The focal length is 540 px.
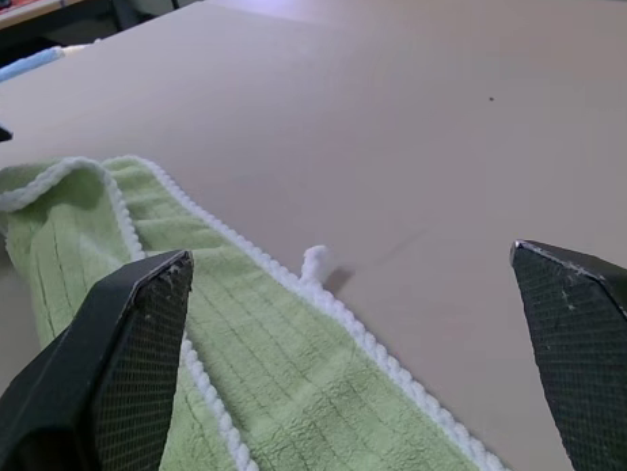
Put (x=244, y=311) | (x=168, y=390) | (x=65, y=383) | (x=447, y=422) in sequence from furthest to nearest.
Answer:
(x=244, y=311)
(x=447, y=422)
(x=168, y=390)
(x=65, y=383)

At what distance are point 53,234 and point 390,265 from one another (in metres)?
0.224

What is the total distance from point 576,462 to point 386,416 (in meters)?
0.144

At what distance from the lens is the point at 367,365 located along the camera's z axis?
9.39 inches

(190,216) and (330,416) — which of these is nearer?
(330,416)

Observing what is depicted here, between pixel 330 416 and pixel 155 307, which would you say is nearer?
pixel 155 307

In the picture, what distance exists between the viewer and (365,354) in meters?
0.243

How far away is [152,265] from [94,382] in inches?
1.25

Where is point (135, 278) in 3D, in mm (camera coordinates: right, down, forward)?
(-27, 7, 81)

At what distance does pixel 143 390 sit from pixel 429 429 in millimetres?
160

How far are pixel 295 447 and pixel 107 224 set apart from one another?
0.735ft

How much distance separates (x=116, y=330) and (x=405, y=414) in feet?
0.561

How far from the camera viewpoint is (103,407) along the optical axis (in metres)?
0.061

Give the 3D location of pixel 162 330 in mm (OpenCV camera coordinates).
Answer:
(-24, 15, 84)

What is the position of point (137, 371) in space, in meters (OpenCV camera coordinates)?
(-0.024, 0.018, 0.072)

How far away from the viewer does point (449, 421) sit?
0.682 feet

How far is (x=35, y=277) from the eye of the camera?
32.9cm

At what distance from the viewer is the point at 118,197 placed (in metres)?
0.384

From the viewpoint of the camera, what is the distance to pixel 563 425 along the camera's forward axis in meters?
0.083

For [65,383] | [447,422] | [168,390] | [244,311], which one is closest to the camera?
[65,383]

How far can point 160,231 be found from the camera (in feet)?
1.168

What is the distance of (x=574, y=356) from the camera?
0.265 feet

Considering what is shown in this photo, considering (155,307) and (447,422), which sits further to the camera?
(447,422)
